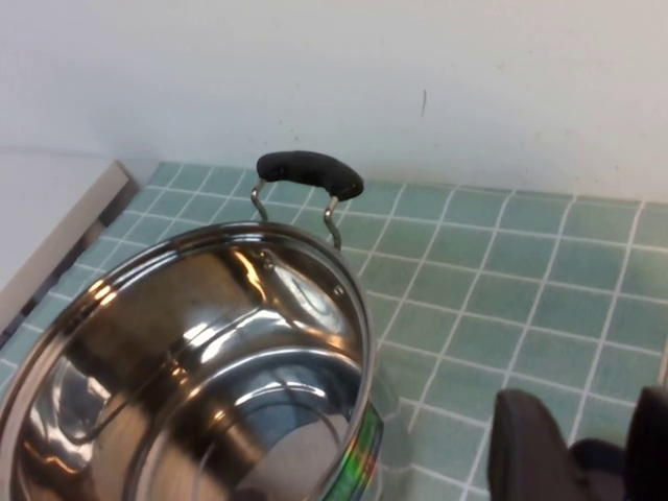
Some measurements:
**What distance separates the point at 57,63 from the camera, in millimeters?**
666

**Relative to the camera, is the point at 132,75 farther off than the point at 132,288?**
Yes.

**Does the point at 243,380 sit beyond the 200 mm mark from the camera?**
Yes.

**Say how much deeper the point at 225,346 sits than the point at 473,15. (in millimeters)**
70

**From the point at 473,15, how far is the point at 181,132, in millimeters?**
361

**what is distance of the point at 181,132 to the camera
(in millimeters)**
674

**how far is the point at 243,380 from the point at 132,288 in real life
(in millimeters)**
113

